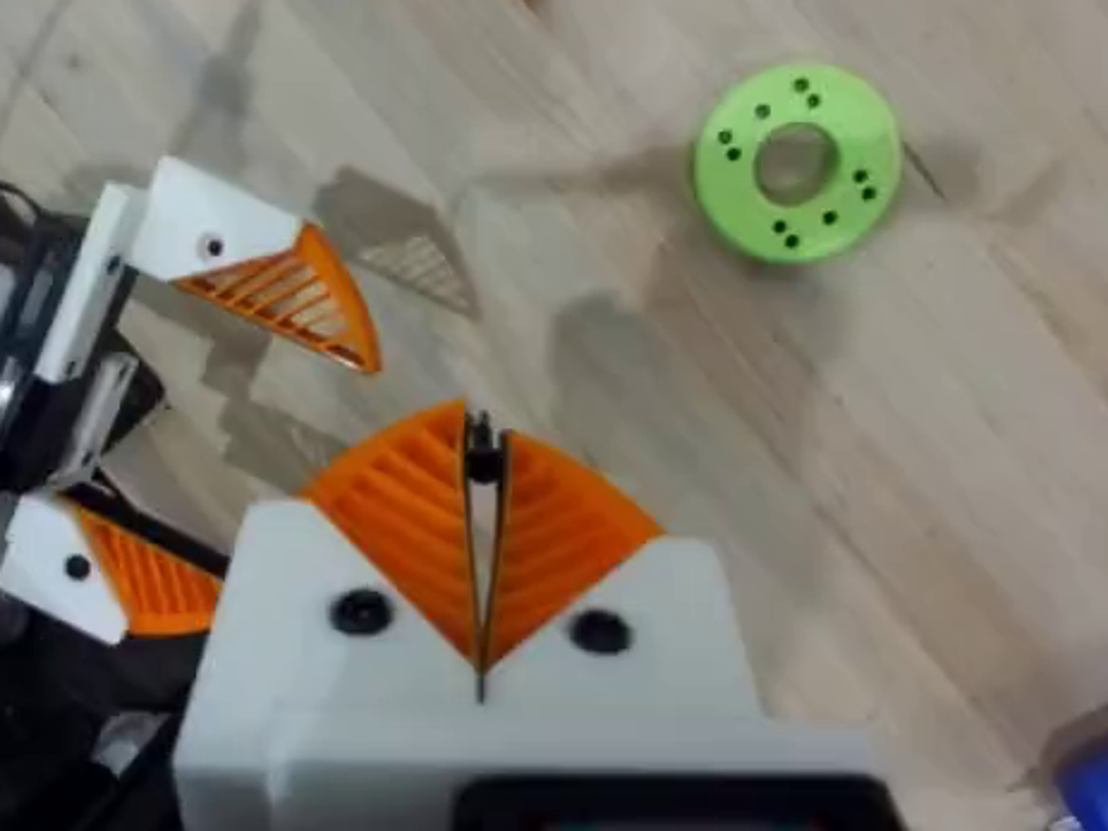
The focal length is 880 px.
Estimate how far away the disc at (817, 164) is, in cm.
38.2
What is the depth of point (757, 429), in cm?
44.8
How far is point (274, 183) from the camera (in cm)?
46.7
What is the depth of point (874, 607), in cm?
45.7
